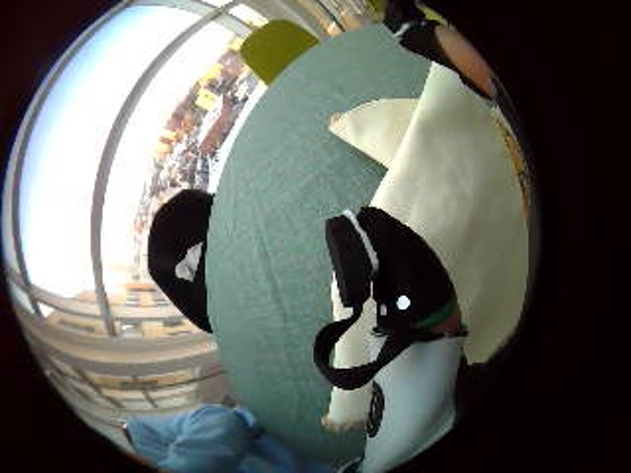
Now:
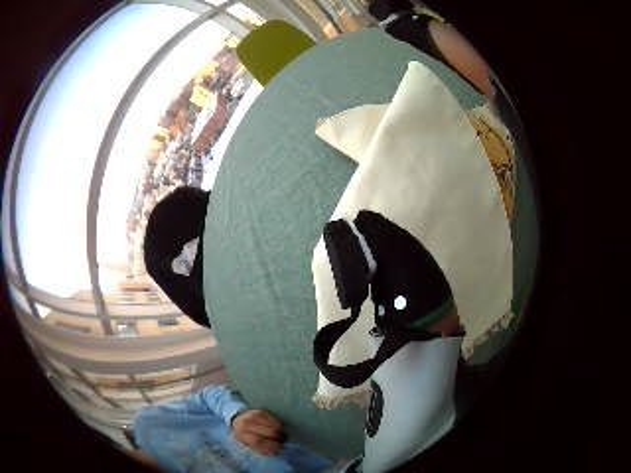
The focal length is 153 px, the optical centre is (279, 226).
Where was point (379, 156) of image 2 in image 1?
[413, 156]
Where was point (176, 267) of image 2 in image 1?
[179, 271]
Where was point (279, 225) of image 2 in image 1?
[288, 232]
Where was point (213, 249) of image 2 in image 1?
[217, 253]
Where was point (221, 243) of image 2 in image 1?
[225, 249]
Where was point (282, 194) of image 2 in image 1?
[292, 197]
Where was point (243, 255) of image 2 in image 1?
[248, 263]
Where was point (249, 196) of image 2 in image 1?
[255, 199]
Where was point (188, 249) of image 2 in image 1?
[191, 253]
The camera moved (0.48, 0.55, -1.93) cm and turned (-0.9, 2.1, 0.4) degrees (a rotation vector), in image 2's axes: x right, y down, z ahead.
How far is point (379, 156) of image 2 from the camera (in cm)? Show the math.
Match in image 1: (413, 156)
Lens distortion: too large to triangulate
Estimated depth ≈ 9.0 cm
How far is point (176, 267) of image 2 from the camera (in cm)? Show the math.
Match in image 1: (179, 271)
Lens distortion: too large to triangulate
Estimated depth ≈ 51.3 cm
